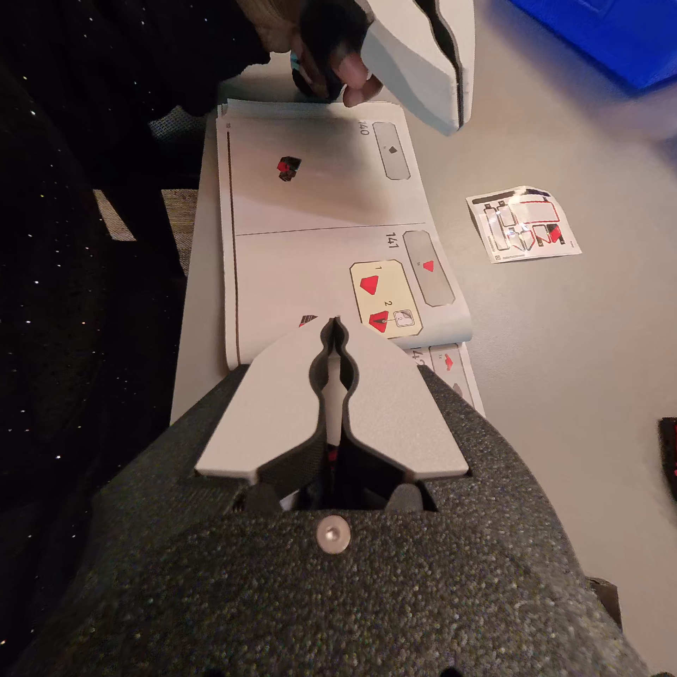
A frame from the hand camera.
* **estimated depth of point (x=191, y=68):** 7.2 inches
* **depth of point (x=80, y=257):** 6.3 inches
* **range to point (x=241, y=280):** 6.0 inches
